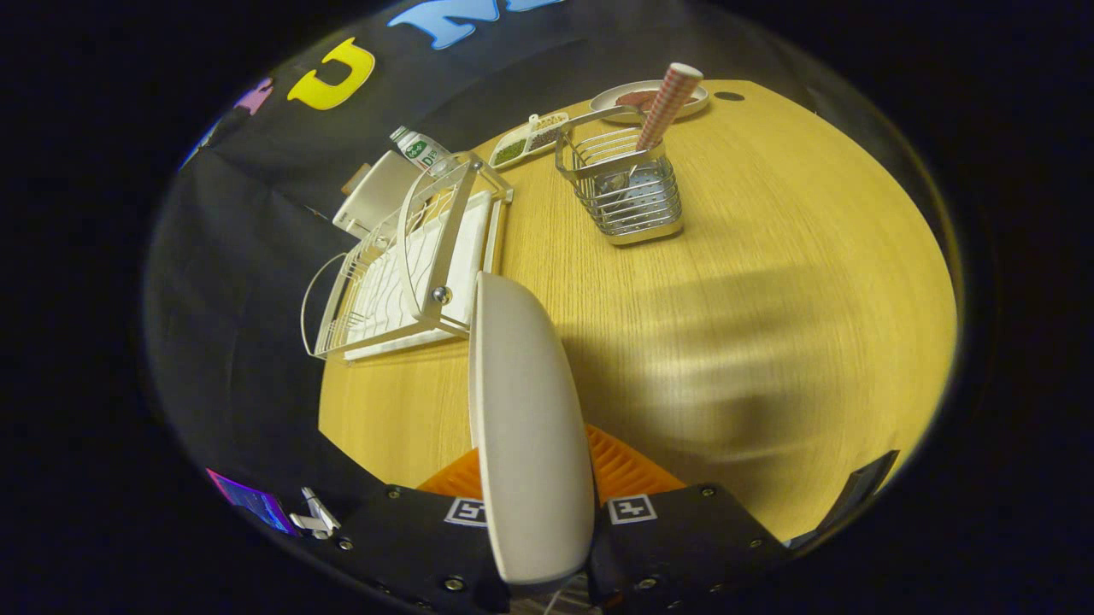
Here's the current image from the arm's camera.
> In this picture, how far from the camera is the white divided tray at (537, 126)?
0.401 meters.
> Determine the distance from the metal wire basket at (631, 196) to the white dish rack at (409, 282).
0.177 meters.
